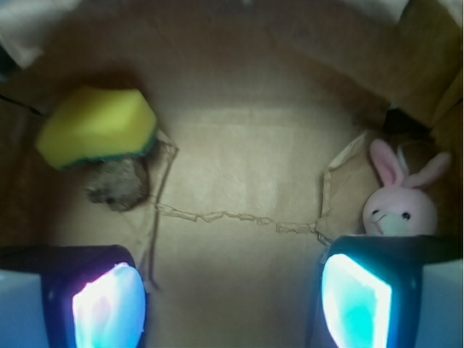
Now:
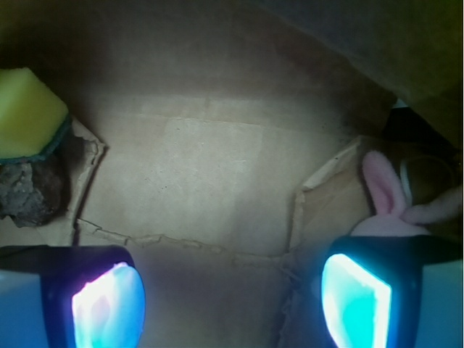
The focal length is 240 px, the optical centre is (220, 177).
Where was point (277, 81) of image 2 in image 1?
[301, 95]
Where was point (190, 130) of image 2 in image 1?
[239, 133]
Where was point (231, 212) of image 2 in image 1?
[274, 192]
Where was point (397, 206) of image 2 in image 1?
[398, 178]
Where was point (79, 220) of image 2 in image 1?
[158, 204]
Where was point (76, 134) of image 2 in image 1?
[159, 138]
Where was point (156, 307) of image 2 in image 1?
[221, 268]
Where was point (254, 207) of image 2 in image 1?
[291, 188]
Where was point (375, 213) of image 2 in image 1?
[382, 185]
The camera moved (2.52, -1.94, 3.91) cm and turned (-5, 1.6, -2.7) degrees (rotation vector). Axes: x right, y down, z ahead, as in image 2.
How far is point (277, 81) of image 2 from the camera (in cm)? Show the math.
Same point in image 1: (301, 95)
Lens distortion: small
Without the rotation = (301, 95) rotated by (5, -1.6, 2.7) degrees = (301, 76)
Disparity in x = 301 − 277 = 24 px
Pixels from centre = 301 − 220 = 81 px
Depth = (focal length × move right − pixels from centre × move ahead) / disparity = (240 × 2.52 − 81 × 3.91) / 24 = (604.8 − 316.71) / 24 = 288.09 / 24 = 12.0 cm
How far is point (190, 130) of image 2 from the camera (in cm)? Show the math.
Same point in image 1: (239, 133)
Lens distortion: small
Without the rotation = (239, 133) rotated by (5, -1.6, 2.7) degrees = (235, 112)
Disparity in x = 235 − 190 = 45 px
Pixels from centre = 235 − 220 = 15 px
Depth = (focal length × move right − pixels from centre × move ahead) / disparity = (240 × 2.52 − 15 × 3.91) / 45 = (604.8 − 58.65) / 45 = 546.15 / 45 = 12.1 cm
